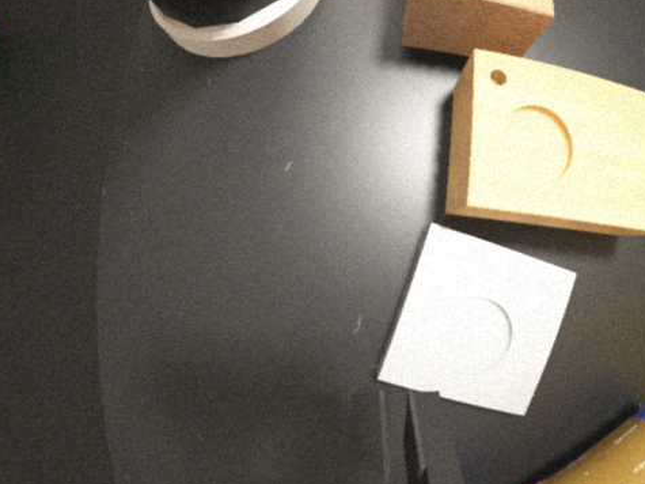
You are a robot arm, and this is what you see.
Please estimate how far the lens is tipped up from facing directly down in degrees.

7

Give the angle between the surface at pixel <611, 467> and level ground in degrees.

81

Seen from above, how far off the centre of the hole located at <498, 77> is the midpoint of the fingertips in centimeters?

11.9

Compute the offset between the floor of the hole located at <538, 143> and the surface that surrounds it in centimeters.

0.4

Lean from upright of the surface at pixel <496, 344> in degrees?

90

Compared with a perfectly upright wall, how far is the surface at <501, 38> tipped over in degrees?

0

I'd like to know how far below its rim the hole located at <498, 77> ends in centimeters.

0.7

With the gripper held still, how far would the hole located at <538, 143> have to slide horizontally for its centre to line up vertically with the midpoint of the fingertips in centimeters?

10.3

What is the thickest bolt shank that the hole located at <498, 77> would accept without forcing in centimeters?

0.7

